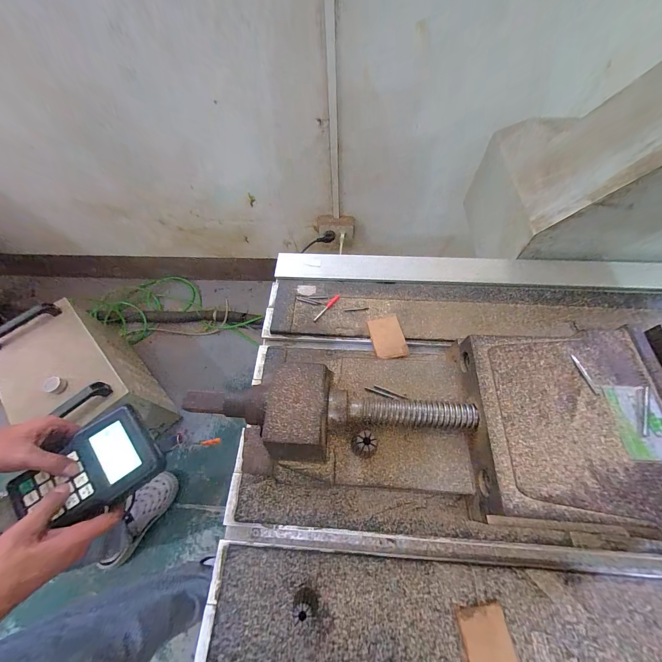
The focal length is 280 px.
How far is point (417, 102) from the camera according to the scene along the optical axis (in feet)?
2.73

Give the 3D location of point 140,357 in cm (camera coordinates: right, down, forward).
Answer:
(-81.1, 11.1, 120.8)

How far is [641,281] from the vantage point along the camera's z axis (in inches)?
15.55

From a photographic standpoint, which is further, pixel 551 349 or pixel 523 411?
pixel 551 349

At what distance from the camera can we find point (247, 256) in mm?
1242

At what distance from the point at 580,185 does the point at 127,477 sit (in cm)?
68.5

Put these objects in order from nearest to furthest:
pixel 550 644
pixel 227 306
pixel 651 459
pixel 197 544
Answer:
pixel 651 459, pixel 550 644, pixel 197 544, pixel 227 306

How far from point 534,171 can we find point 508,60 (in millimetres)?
484

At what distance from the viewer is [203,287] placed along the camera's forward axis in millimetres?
1377

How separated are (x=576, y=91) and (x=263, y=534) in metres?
1.08

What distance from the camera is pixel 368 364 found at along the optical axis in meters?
0.27

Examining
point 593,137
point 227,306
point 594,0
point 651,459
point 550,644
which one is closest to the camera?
point 651,459

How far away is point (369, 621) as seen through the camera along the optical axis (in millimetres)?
228

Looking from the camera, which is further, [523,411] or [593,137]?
[593,137]

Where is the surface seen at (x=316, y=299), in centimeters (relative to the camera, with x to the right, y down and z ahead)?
(-2.0, -4.2, 37.9)

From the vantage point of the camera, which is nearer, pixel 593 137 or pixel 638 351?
pixel 638 351

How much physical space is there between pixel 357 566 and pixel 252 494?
11.3 centimetres

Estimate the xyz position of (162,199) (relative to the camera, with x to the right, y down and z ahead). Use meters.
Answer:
(-0.604, -0.471, 1.016)

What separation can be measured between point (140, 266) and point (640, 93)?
5.297 feet

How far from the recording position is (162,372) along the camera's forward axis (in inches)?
46.53

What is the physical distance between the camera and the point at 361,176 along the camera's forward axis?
1015 mm

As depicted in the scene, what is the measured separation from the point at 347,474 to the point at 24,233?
1.71 m

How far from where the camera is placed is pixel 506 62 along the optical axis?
2.201 ft
